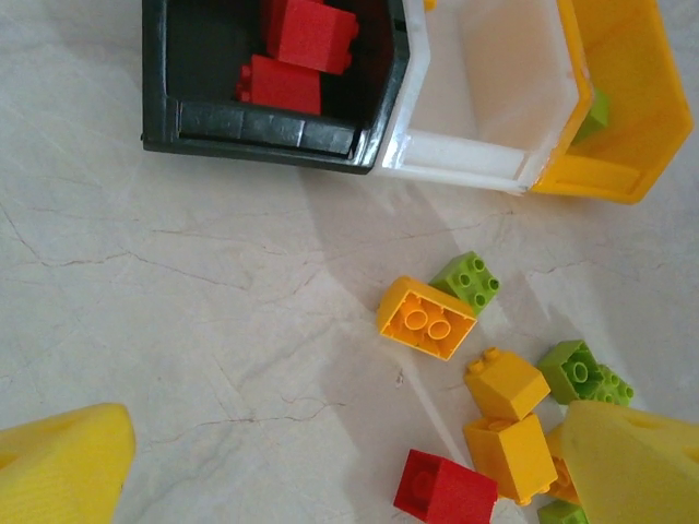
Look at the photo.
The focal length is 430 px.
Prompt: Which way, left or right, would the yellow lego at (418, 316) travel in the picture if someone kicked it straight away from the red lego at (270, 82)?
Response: right

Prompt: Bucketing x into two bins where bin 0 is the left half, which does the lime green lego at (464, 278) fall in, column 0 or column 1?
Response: column 1

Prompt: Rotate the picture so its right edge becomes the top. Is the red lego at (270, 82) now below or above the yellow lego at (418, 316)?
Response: below

